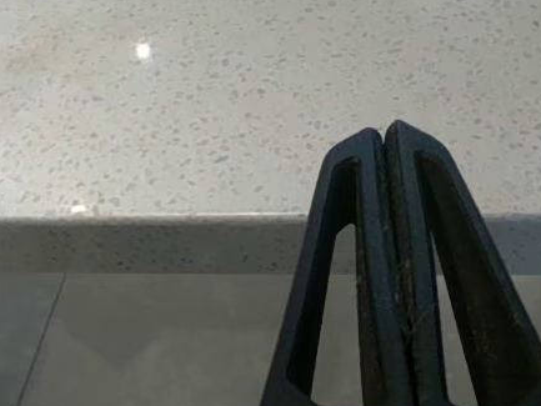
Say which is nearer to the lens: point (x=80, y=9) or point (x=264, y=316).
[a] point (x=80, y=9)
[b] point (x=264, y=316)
[a]
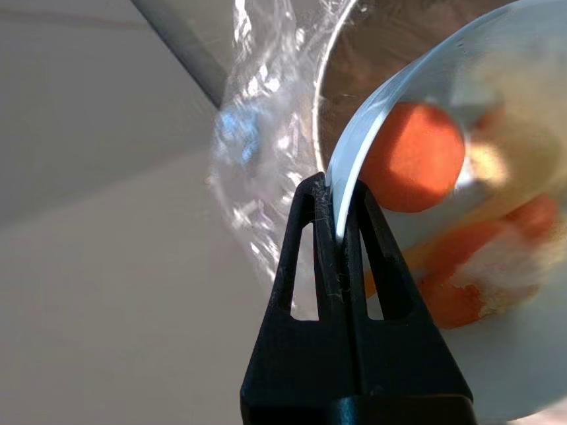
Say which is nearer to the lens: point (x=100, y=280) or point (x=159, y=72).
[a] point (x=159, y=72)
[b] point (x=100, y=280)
[b]
